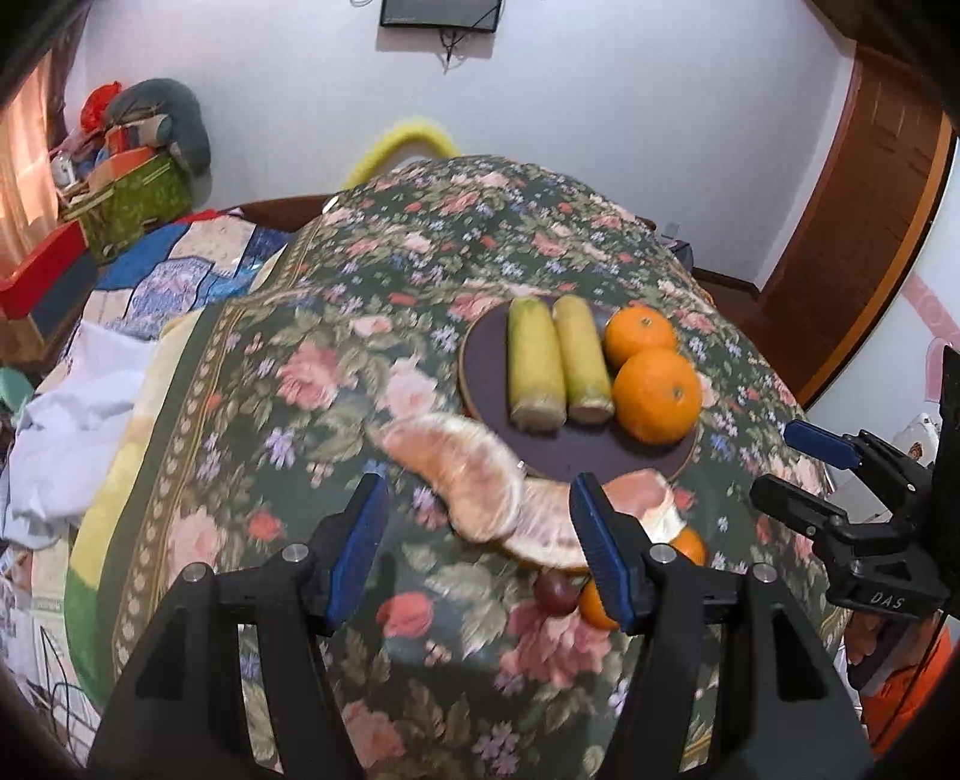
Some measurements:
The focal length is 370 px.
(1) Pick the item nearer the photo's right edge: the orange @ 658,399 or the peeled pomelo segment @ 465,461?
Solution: The orange
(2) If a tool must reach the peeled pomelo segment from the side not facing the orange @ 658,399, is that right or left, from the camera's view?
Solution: Left
